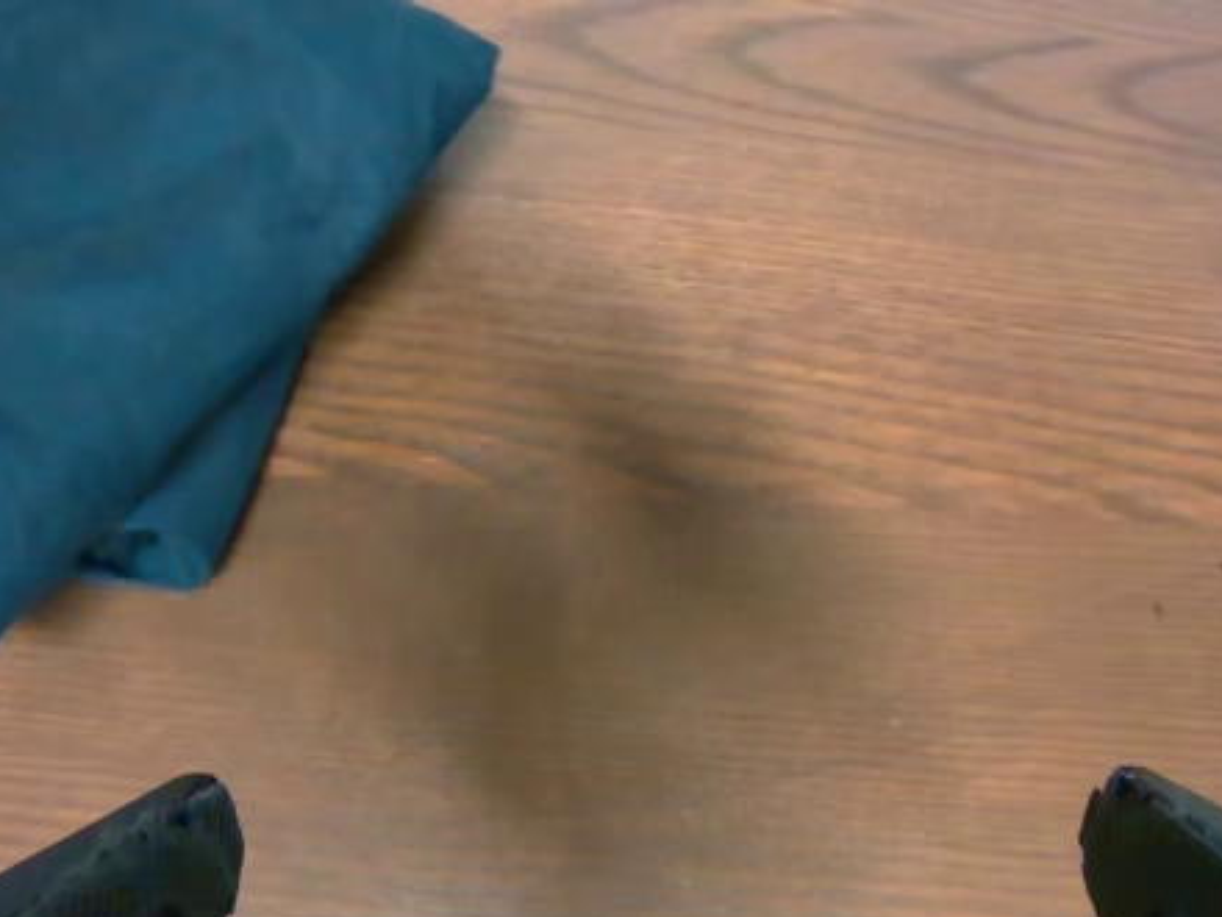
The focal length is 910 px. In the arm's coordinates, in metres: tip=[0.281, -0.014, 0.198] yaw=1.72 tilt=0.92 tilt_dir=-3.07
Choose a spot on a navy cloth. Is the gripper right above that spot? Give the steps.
Navy cloth: pixel (93, 182)
Where the gripper would land: (585, 904)
Gap right in the picture: about -0.169 m
Gap up in the picture: about 0.203 m
Picture right, in the arm's axes = (cos(yaw), sin(yaw)) = (cos(1.72), sin(1.72)) = (-0.149, 0.989)
Picture up, in the arm's axes = (-sin(yaw), cos(yaw)) = (-0.989, -0.149)
Move = gap right * picture right + gap up * picture up = -0.169 * (-0.149, 0.989) + 0.203 * (-0.989, -0.149) = (-0.176, -0.197) m
Goal = tip + move = (0.281, -0.014) + (-0.176, -0.197) = (0.105, -0.211) m
Length of the move = sqrt((-0.176)^2 + (-0.197)^2) = 0.264 m
Lined up (within 0.02 m)? 0.264 >= 0.02, so no
